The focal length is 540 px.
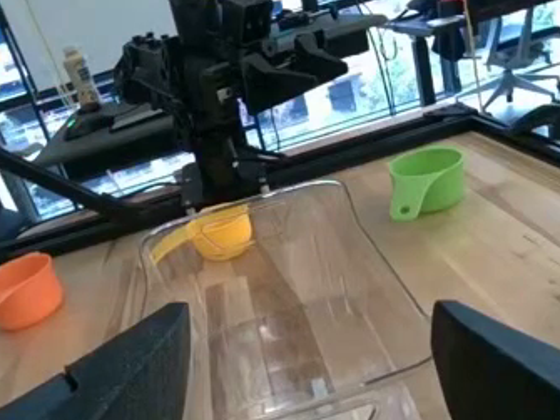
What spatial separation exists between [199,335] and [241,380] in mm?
84

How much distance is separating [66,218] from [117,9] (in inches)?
76.48

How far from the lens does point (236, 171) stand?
29.71 inches

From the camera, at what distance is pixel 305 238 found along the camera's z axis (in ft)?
1.991

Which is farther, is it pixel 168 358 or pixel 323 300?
pixel 323 300

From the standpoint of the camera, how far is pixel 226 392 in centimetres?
39.9

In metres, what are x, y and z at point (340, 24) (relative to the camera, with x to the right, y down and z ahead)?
(0.065, -0.203, 0.603)

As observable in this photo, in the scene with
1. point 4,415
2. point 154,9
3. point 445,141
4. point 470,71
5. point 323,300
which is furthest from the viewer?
point 470,71

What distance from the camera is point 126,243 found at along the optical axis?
0.729m

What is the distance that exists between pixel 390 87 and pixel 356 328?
2950mm

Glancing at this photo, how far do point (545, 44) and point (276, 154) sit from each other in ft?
11.290

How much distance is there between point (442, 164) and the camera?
614 mm

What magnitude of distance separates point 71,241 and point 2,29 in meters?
3.089

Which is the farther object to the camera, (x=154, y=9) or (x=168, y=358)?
(x=154, y=9)

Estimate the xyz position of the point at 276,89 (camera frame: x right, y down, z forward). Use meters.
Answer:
(-0.004, -0.121, 0.553)

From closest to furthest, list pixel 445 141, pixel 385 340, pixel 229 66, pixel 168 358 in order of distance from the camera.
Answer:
1. pixel 168 358
2. pixel 385 340
3. pixel 229 66
4. pixel 445 141

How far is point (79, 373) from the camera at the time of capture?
7.1cm

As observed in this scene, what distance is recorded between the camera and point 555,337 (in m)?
0.368

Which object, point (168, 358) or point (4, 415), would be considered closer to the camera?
point (4, 415)

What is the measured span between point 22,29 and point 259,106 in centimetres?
240.0

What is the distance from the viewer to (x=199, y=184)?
2.522 ft

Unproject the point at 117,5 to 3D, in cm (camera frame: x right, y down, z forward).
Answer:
(-74.2, -93.0, 248.6)

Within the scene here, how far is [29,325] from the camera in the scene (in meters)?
0.577
